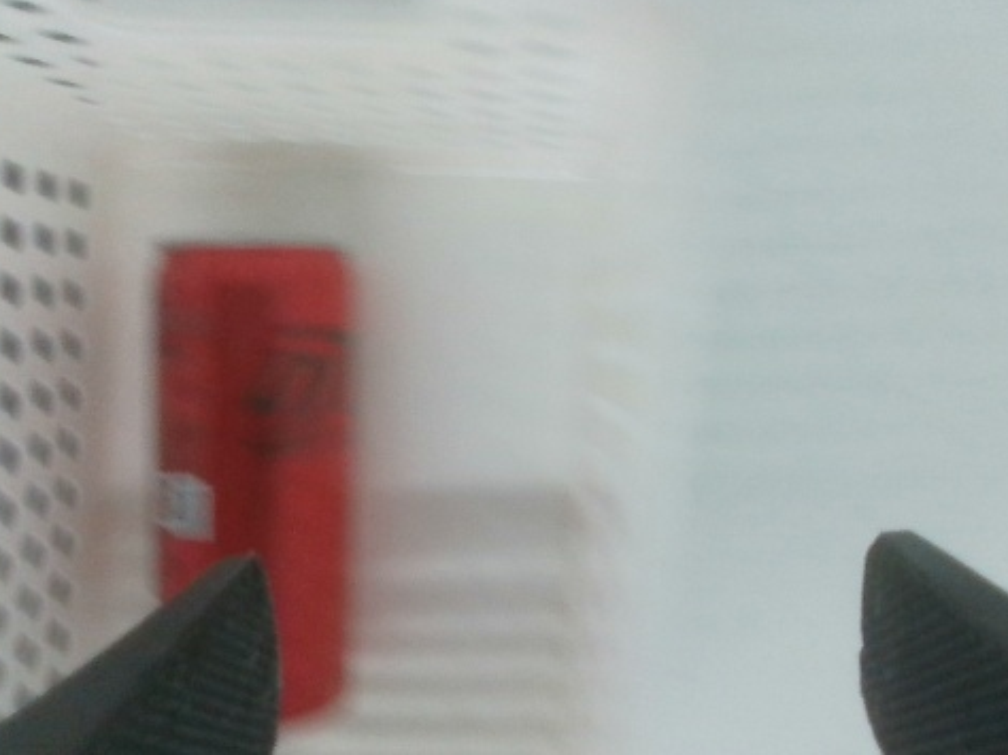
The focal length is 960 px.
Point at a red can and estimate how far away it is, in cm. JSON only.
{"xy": [252, 298], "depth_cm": 25.7}
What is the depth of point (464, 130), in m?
0.297
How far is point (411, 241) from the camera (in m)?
0.319
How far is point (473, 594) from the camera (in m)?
0.319
